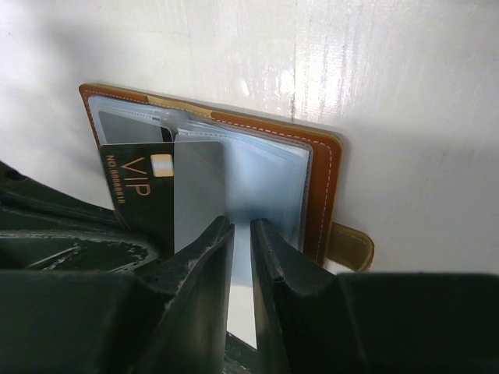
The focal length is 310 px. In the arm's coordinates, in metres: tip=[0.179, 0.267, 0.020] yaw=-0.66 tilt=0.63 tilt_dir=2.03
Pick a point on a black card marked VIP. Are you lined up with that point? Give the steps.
Black card marked VIP: pixel (140, 191)
Where the gripper would land if it went straight down: (244, 221)
Gap right in the picture ≈ -0.045 m
Gap up in the picture ≈ 0.013 m
Picture right, in the arm's axes = (cos(yaw), sin(yaw)) = (cos(-0.66), sin(-0.66)) = (0.790, -0.613)
Picture up, in the arm's axes = (-sin(yaw), cos(yaw)) = (0.613, 0.790)
Move = gap right * picture right + gap up * picture up = -0.045 * (0.790, -0.613) + 0.013 * (0.613, 0.790) = (-0.028, 0.038) m
Target = tip + move = (0.179, 0.267) + (-0.028, 0.038) = (0.151, 0.305) m
Distance to move = sqrt((-0.028)^2 + 0.038^2) = 0.047 m
Lined up (within 0.02 m)? 0.047 >= 0.02, so no
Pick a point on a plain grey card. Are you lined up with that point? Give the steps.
Plain grey card: pixel (199, 195)
Where the gripper would land if it went straight down: (244, 221)
Gap right in the picture ≈ -0.022 m
Gap up in the picture ≈ 0.011 m
Picture right, in the arm's axes = (cos(yaw), sin(yaw)) = (cos(-0.66), sin(-0.66)) = (0.790, -0.613)
Picture up, in the arm's axes = (-sin(yaw), cos(yaw)) = (0.613, 0.790)
Move = gap right * picture right + gap up * picture up = -0.022 * (0.790, -0.613) + 0.011 * (0.613, 0.790) = (-0.011, 0.022) m
Target = tip + move = (0.179, 0.267) + (-0.011, 0.022) = (0.168, 0.289) m
Distance to move = sqrt((-0.011)^2 + 0.022^2) = 0.025 m
Lined up (within 0.02 m)? 0.025 >= 0.02, so no
